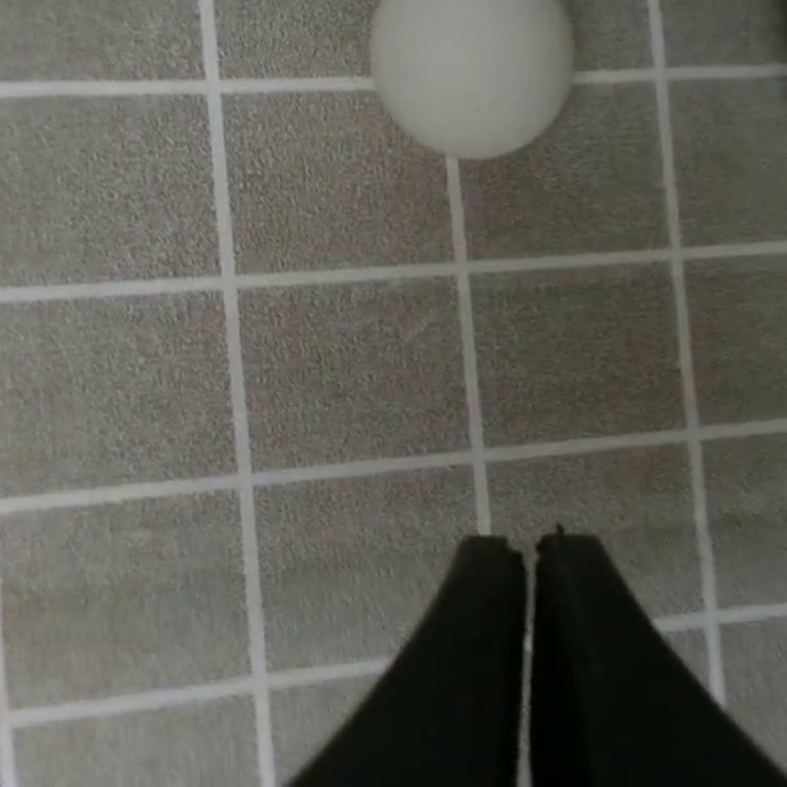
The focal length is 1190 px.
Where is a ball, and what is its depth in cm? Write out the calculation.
Position in the image: (469, 21)
Edges: (370, 53), (571, 53)
Size in pixels = 571 − 370 = 201 px
Physical size ≈ 3.8 cm
Distance from the camera = focal length × physical size / size in pixels = 1190 × 3.8 / 201 = 22.5 cm
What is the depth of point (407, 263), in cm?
24.6
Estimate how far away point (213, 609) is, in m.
0.235
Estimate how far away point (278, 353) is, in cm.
24.0
